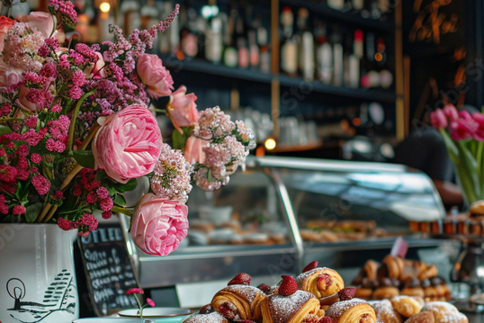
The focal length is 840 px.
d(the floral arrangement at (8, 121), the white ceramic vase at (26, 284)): 21 centimetres
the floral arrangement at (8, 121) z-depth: 105 centimetres
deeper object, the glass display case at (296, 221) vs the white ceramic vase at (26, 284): the glass display case
